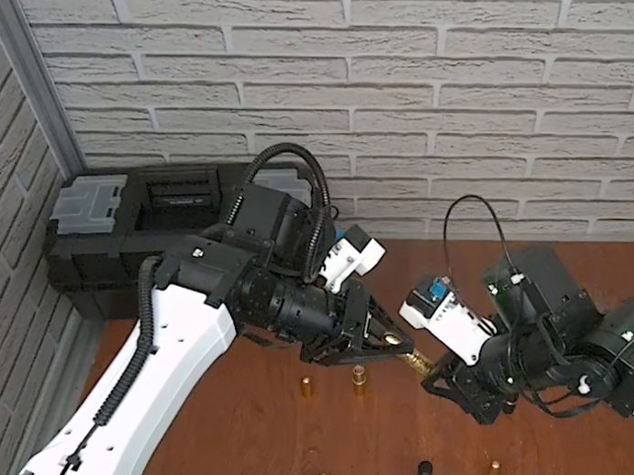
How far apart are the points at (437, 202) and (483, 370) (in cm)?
63.4
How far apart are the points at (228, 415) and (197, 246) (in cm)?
49.6
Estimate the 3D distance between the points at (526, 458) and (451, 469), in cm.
11.0
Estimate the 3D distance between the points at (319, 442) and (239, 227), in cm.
45.4
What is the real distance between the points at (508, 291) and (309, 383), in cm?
51.3
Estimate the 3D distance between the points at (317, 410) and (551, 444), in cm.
35.0
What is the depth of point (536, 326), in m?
0.562
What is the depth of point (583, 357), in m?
0.514
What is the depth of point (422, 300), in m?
0.624
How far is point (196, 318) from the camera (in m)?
0.515
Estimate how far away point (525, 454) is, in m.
0.963
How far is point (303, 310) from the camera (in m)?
0.636
